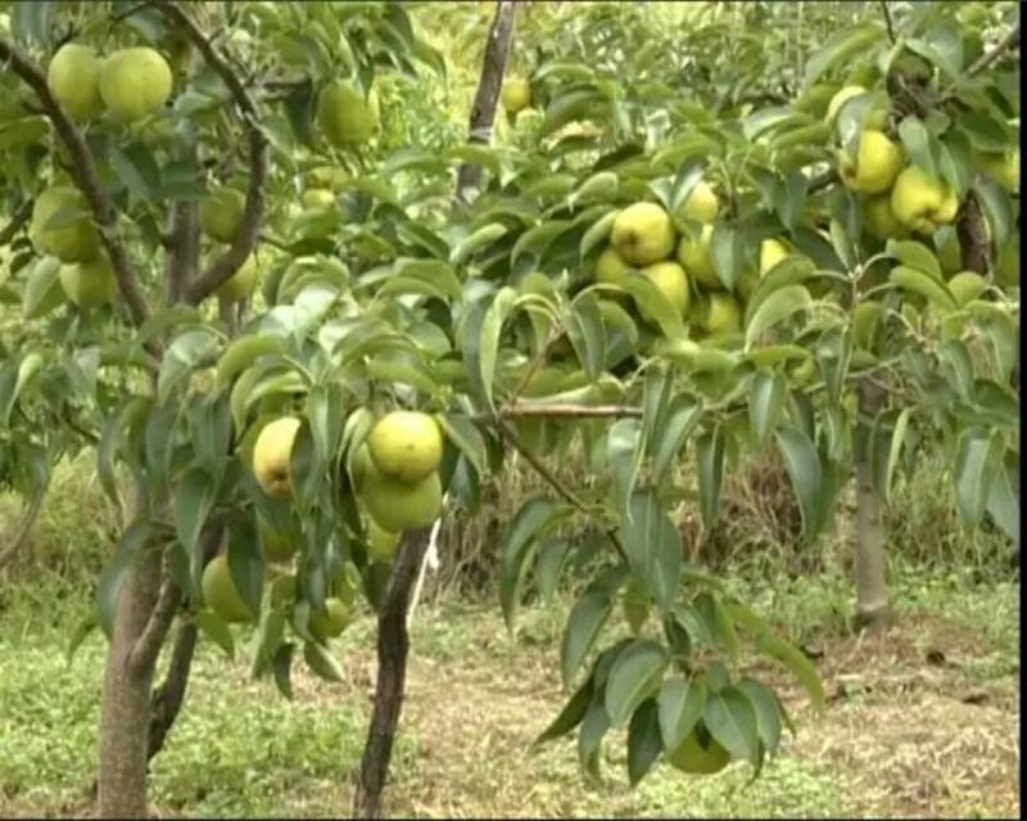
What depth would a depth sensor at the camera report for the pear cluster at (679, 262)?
around 3.08 metres

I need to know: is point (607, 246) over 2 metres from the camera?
yes

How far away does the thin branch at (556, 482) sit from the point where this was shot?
around 2.91 metres

